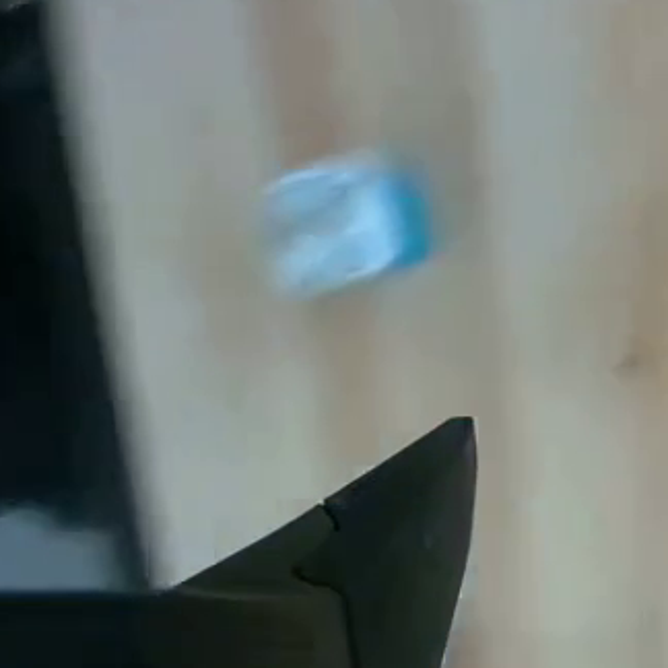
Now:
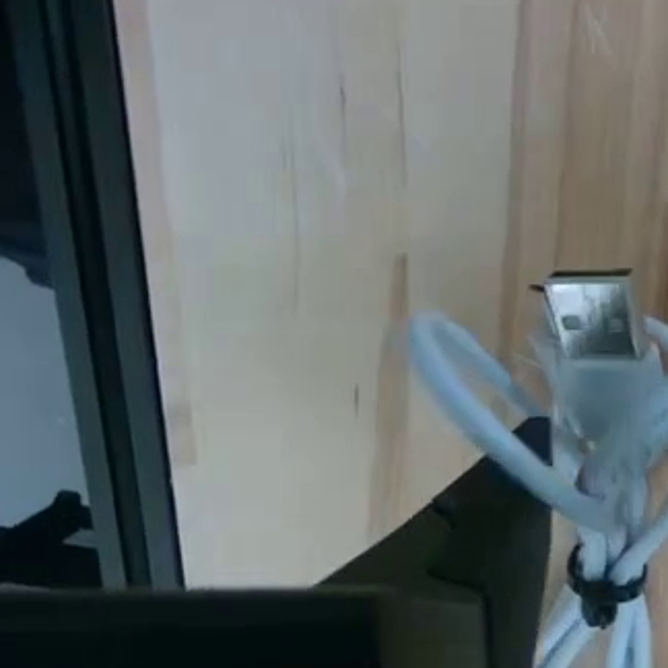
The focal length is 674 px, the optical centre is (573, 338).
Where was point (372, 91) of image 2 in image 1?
[288, 462]
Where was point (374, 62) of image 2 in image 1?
[288, 449]
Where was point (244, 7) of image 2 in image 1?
[224, 430]
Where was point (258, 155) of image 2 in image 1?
[237, 495]
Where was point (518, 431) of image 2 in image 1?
on the gripper
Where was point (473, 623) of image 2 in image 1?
on the gripper
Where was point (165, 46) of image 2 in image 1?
[188, 450]
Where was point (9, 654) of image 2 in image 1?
on the gripper
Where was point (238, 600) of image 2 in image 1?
on the gripper
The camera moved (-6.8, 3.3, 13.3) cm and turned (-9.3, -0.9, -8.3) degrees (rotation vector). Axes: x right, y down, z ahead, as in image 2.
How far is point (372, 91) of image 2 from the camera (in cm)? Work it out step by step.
In image 1: (288, 462)
Lens distortion: small
With the camera's turn undone = (288, 462) rotated by (9.3, 0.9, 8.3) degrees = (297, 310)
Shift in y = 310 - 91 = 219 px
Pixels from centre = 310 - 338 = -28 px
Depth = (focal length · move down - pixels from centre · move ahead) / shift = (674 · 3.3 - (-28) · 13.3) / 219 = (2224.2 - (-372.4)) / 219 = 2596.6 / 219 = 11.9 cm
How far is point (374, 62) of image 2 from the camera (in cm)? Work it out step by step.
In image 1: (288, 449)
Lens distortion: small
With the camera's turn undone = (288, 449) rotated by (9.3, 0.9, 8.3) degrees = (298, 298)
Shift in y = 298 - 62 = 236 px
Pixels from centre = 298 - 338 = -40 px
Depth = (focal length · move down - pixels from centre · move ahead) / shift = (674 · 3.3 - (-40) · 13.3) / 236 = (2224.2 - (-532)) / 236 = 2756.2 / 236 = 11.7 cm
